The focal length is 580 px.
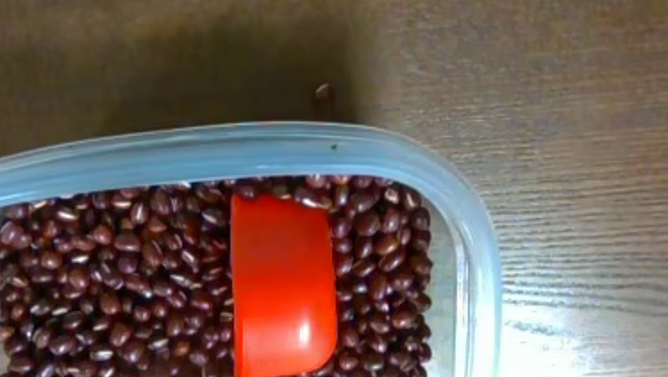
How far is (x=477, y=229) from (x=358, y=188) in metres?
0.037

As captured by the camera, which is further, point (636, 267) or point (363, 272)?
point (636, 267)

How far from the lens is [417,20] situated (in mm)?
205

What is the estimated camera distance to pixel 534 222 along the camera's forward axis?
0.761 feet

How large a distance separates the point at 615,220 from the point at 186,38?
176 millimetres

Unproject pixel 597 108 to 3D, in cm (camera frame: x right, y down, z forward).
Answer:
(9.4, -2.9, 22.0)

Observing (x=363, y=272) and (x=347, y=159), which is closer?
(x=347, y=159)

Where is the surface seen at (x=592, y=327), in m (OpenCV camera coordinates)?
(0.107, 0.059, 0.249)

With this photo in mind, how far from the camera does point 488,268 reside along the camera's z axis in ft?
0.502

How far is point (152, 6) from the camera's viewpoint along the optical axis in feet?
0.641

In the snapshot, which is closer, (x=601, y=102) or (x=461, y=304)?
(x=461, y=304)

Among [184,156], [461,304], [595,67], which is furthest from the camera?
[595,67]

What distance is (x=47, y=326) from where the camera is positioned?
0.169 meters

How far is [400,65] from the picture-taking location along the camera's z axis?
0.685ft

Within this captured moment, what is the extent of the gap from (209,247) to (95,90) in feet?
0.247

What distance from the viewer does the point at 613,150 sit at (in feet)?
0.740

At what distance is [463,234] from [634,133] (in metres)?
0.111

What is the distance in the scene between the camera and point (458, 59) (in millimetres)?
210

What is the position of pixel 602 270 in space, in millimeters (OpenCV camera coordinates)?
(107, 33, 241)

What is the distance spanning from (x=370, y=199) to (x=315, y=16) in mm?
71

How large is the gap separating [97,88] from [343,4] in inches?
3.58

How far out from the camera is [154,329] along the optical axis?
17.7 cm

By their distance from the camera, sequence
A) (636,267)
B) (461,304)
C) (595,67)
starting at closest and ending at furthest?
(461,304) < (595,67) < (636,267)
